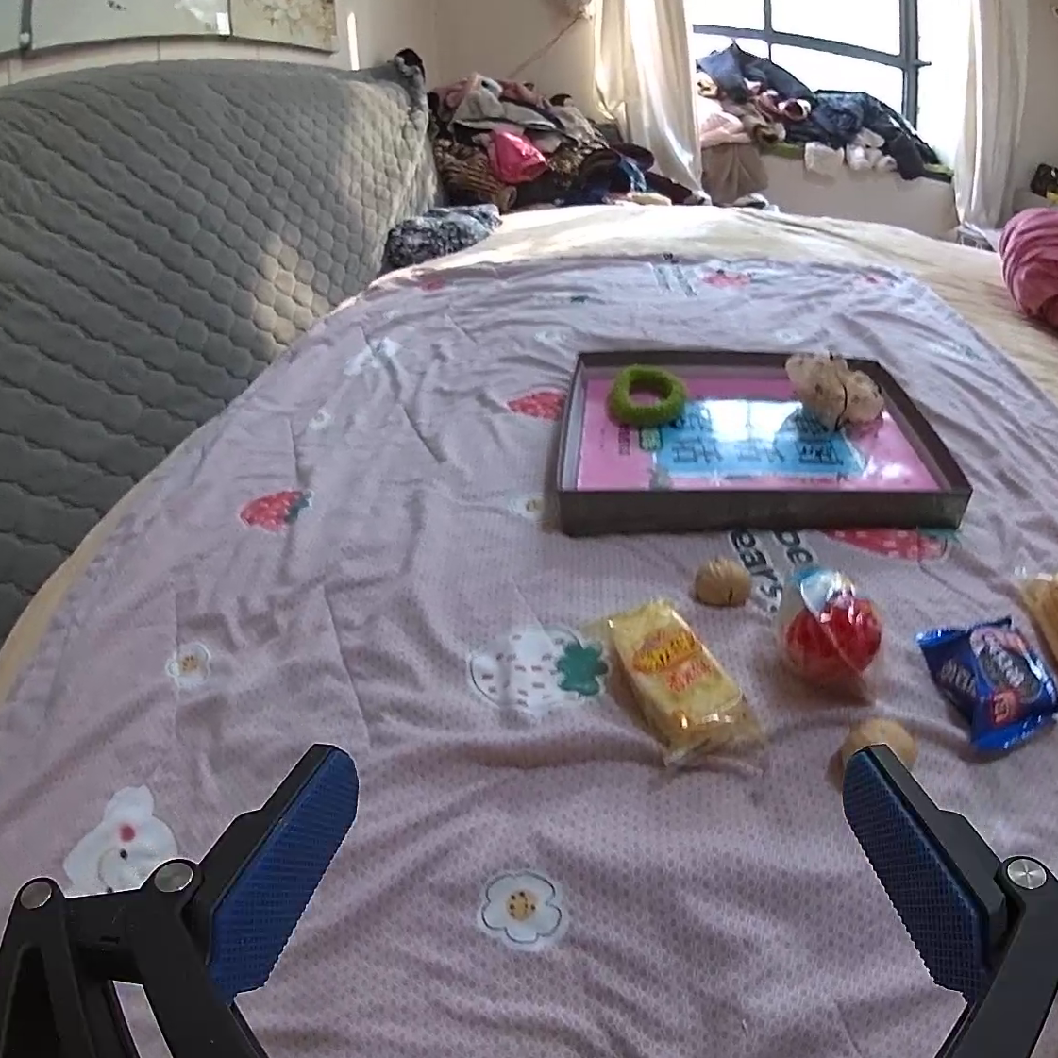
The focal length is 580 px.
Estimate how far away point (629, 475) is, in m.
0.435
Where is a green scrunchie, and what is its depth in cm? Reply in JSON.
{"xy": [643, 378], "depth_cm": 51.7}
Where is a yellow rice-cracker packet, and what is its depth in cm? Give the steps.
Position in the image: (690, 698)
Edges: (636, 702), (717, 661)
Size in pixels = √((717 - 636)² + (702 - 661)²) = 91 px
Physical size ≈ 4.3 cm
Depth = focal length × physical size / size in pixels = 580 × 4.3 / 91 = 27.4 cm
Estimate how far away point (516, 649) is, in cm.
31.3
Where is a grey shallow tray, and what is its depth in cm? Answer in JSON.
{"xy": [585, 511], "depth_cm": 38.4}
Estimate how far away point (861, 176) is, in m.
2.177
